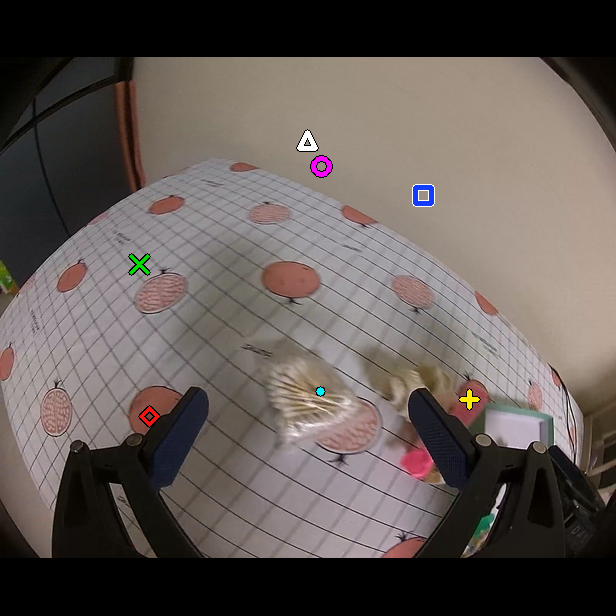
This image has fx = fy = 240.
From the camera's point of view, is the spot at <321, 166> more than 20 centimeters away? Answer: Yep.
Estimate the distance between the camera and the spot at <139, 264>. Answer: Approximately 26.3 centimeters.
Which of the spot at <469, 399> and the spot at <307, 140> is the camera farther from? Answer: The spot at <307, 140>.
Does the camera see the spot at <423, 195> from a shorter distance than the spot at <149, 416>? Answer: Nope.
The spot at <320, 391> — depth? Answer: Approximately 19.4 centimeters.
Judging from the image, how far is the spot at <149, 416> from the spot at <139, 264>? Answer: Approximately 20.9 centimeters.
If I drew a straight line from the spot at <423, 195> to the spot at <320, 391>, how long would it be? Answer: Approximately 39.7 centimeters.
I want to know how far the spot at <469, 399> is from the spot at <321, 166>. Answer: Approximately 50.2 centimeters.
